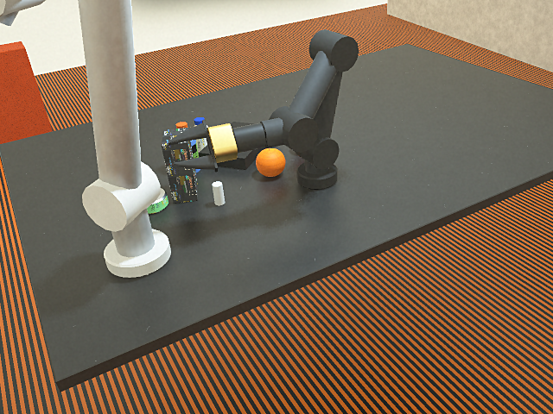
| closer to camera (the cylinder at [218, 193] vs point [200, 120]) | the cylinder at [218, 193] |
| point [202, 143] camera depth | 1.56 meters |
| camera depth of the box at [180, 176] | 1.32 meters |
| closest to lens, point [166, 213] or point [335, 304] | point [166, 213] |
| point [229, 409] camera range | 1.80 meters |
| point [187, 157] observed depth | 1.30 meters |
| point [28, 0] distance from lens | 1.08 meters |
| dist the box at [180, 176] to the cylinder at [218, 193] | 0.10 meters |
